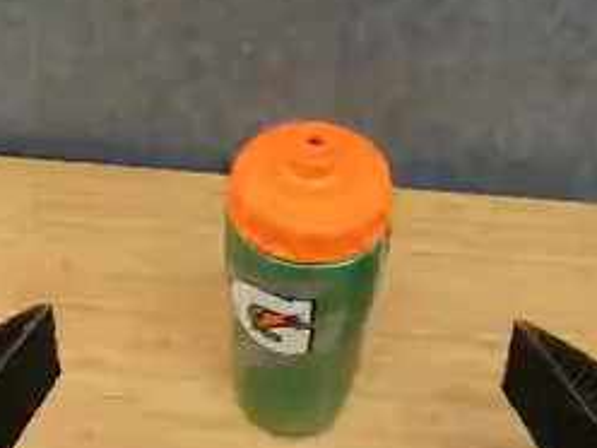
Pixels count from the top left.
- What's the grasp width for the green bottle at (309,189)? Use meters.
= 0.064
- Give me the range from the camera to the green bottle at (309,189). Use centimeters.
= 22.6
